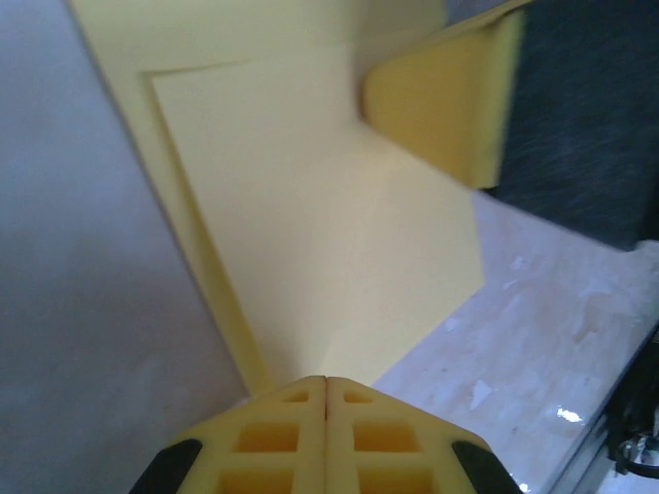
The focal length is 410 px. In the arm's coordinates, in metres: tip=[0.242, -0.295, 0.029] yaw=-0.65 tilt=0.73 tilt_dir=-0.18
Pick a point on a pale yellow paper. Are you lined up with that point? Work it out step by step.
Pale yellow paper: pixel (346, 241)
Spot straight below the gripper: (286, 372)
Offset right in the picture ≈ 0.020 m
Offset up in the picture ≈ 0.034 m
Picture right, in the arm's axes = (cos(yaw), sin(yaw)) = (cos(-0.65), sin(-0.65)) = (0.796, -0.605)
Picture up, in the arm's axes = (-sin(yaw), cos(yaw)) = (0.605, 0.796)
Move = offset right × picture right + offset up × picture up = 0.020 × (0.796, -0.605) + 0.034 × (0.605, 0.796) = (0.036, 0.015) m
Goal = tip + move = (0.242, -0.295) + (0.036, 0.015) = (0.278, -0.280) m
Distance to move = √(0.036² + 0.015²) = 0.039 m
Lined up (within 0.02 m)? 0.039 ≥ 0.02, so no
